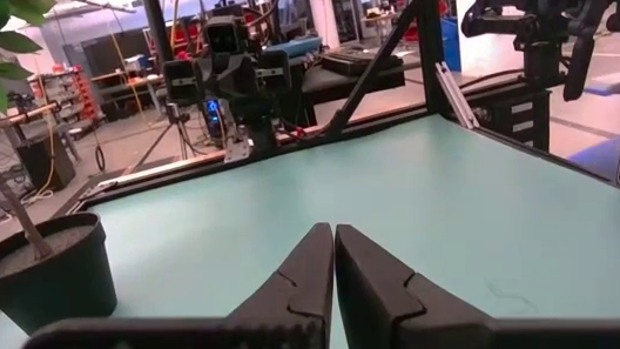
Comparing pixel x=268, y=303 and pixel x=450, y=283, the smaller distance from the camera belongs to pixel x=268, y=303.
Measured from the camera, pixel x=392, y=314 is 0.06 m away.
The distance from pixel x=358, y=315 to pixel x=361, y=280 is 0.01 m.
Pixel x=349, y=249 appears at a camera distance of 0.09 m.
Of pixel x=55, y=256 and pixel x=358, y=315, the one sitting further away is pixel x=55, y=256.
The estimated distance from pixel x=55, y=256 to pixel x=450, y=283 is 0.36 m.
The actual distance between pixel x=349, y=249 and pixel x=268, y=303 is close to 0.03 m.
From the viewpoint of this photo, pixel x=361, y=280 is 0.08 m away.
